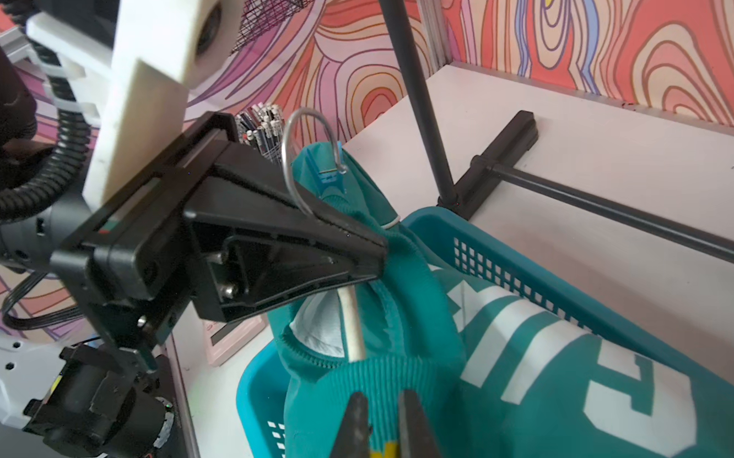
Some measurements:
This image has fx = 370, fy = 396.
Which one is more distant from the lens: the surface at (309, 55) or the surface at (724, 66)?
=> The surface at (309, 55).
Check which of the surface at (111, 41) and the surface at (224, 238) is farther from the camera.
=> The surface at (224, 238).
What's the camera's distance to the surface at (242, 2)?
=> Roughly 12.2 cm.
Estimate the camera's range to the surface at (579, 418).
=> Roughly 15.5 cm.
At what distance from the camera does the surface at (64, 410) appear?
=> Roughly 37.4 cm.
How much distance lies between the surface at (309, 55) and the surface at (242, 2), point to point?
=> Roughly 60.5 cm.
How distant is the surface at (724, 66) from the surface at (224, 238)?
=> Roughly 60.9 cm.
